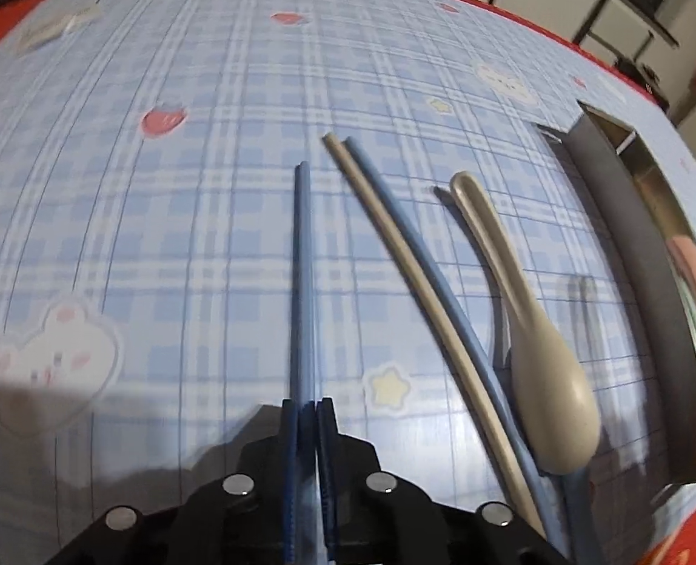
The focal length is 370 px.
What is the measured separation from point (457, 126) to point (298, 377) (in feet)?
0.612

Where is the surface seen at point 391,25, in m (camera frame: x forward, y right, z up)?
(0.280, 0.047, 0.235)

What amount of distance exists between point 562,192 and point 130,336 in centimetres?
26.5

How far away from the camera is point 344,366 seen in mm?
137

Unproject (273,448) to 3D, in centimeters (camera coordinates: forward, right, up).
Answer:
(8.8, -1.9, -4.3)

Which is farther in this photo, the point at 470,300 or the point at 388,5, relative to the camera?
the point at 388,5

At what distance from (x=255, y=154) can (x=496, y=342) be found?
0.469ft

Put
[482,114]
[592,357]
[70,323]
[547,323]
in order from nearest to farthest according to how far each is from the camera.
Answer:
[70,323] < [547,323] < [592,357] < [482,114]

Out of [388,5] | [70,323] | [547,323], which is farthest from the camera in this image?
[388,5]

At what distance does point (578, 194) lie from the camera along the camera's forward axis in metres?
0.229

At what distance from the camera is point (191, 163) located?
0.162 meters

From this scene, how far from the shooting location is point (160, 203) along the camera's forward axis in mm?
149

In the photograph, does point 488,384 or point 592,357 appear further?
point 592,357

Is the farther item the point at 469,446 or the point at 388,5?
the point at 388,5

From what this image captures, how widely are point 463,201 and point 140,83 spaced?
20.2 centimetres

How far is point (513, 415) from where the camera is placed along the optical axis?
14.0cm

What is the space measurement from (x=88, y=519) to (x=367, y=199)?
0.179m

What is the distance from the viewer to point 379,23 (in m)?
0.275

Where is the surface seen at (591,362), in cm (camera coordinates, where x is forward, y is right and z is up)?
(16.8, 13.3, -3.9)

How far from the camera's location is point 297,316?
0.462ft

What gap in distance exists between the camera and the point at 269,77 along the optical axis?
0.204m

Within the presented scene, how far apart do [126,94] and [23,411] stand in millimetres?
186

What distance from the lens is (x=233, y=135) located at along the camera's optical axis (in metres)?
0.175
